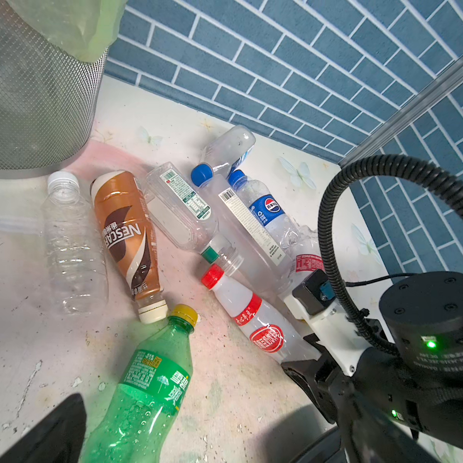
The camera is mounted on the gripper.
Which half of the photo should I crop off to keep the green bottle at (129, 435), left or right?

Right.

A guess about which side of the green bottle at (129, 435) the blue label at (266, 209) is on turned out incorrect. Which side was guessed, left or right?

Left.

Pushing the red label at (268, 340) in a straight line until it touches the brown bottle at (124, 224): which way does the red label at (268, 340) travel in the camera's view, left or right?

Left.

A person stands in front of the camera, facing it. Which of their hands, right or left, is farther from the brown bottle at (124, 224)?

Left.

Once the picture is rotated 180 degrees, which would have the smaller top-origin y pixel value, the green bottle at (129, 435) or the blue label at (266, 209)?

The green bottle.

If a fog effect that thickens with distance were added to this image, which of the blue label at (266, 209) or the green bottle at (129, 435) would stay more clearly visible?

The green bottle.

